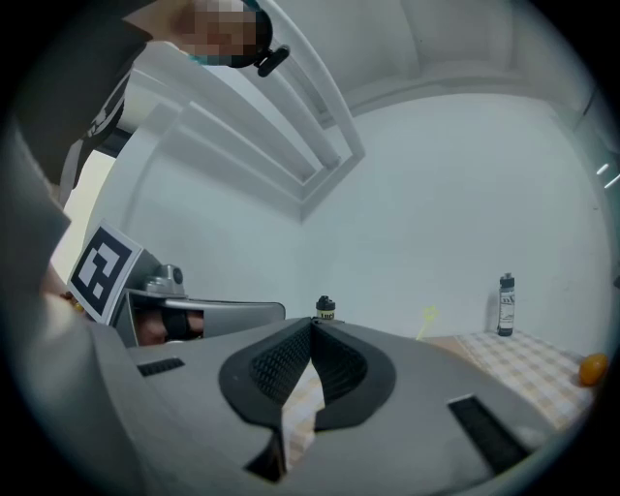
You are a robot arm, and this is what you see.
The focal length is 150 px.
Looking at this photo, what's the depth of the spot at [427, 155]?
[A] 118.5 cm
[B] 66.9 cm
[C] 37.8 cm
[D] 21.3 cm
B

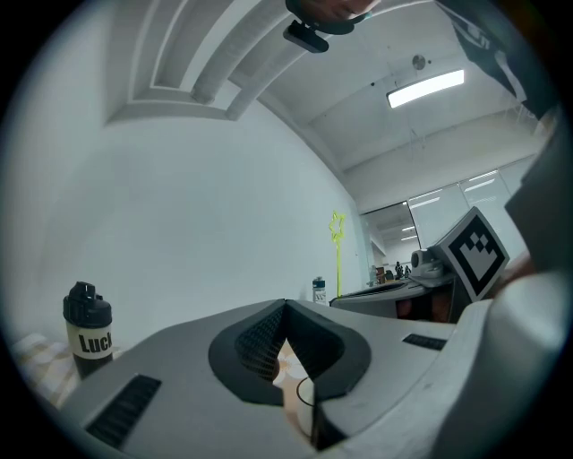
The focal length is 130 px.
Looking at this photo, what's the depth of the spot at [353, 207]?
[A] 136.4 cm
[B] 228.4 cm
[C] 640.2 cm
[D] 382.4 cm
B

